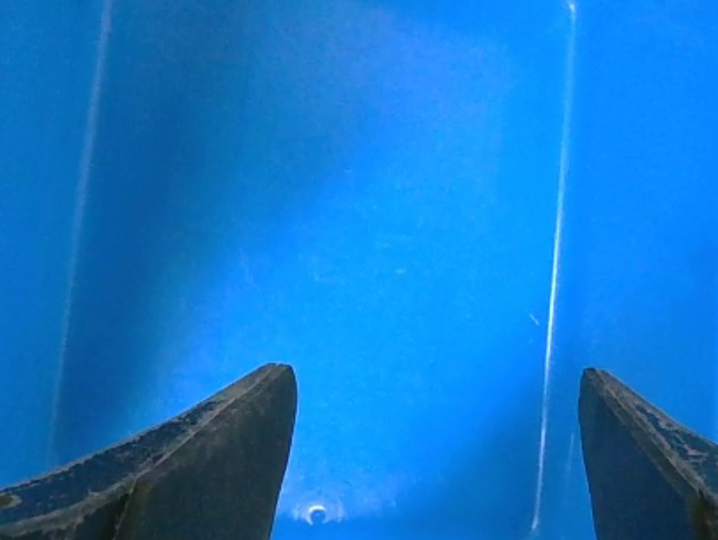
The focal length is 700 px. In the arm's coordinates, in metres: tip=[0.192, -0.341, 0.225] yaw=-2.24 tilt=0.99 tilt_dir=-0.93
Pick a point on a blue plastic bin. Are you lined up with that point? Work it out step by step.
Blue plastic bin: at (400, 135)
Spot straight below the gripper: (316, 365)
Gap right in the image ~ 0.040 m
Gap up in the image ~ 0.120 m
Image right, in the arm's axes = (cos(yaw), sin(yaw)) = (cos(-2.24), sin(-2.24)) = (-0.620, -0.784)
Image up, in the arm's axes = (-sin(yaw), cos(yaw)) = (0.784, -0.620)
Move = gap right * image right + gap up * image up = 0.040 * (-0.620, -0.784) + 0.120 * (0.784, -0.620) = (0.069, -0.106) m
Goal = tip + move = (0.192, -0.341) + (0.069, -0.106) = (0.261, -0.447) m
Distance to move = sqrt(0.069**2 + (-0.106)**2) = 0.126 m
Lined up (within 0.02 m)? 0.126 >= 0.02, so no
